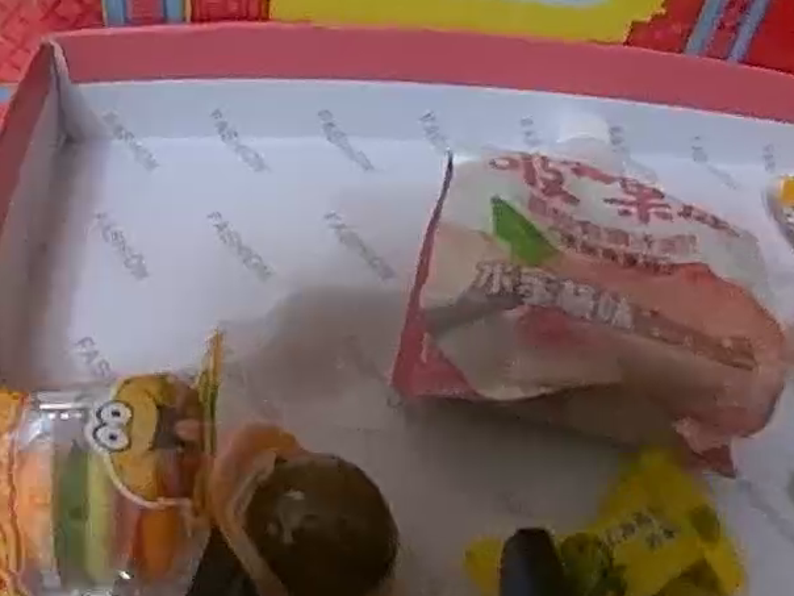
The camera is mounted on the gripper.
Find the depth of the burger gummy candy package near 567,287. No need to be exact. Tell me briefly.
Looks like 0.13 metres.
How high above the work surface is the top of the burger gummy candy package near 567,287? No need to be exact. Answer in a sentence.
It reaches 0.04 metres.
